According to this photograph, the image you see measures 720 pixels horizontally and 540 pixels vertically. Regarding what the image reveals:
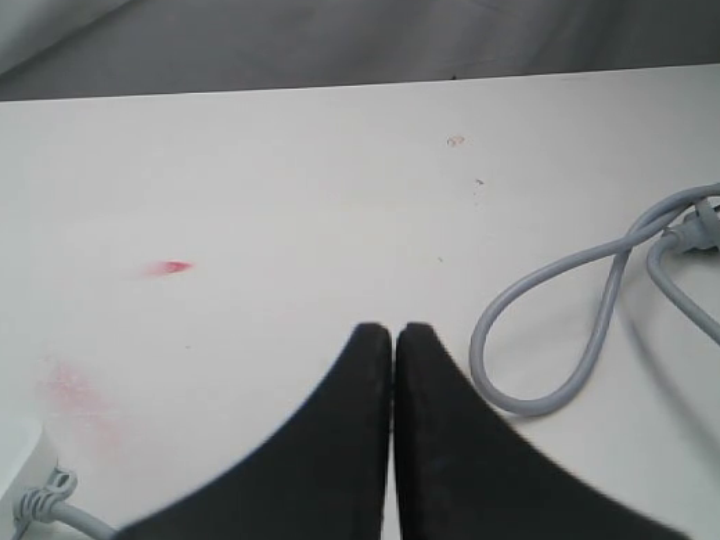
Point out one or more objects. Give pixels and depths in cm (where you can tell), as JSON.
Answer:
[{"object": "plug", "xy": [711, 226], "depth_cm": 39.1}, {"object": "cable", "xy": [607, 288]}]

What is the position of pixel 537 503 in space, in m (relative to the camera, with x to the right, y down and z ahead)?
(0.016, 0.021, 0.065)

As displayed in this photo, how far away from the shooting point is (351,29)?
907 millimetres

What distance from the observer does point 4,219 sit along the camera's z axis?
516 mm

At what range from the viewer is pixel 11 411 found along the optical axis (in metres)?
0.365

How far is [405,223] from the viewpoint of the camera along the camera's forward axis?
1.544 ft

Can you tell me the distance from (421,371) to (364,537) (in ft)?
0.136

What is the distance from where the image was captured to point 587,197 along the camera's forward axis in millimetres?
478

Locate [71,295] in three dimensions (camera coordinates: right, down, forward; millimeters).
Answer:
(-180, 15, 438)

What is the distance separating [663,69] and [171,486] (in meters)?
0.573

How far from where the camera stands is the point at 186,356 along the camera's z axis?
0.387m

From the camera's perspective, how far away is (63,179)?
560mm

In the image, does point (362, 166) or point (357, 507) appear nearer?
point (357, 507)

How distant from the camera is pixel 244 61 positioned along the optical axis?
3.074 feet

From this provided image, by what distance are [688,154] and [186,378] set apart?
398 millimetres

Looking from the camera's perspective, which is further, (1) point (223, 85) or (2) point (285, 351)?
(1) point (223, 85)

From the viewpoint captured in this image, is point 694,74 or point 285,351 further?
point 694,74

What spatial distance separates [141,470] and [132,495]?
13mm
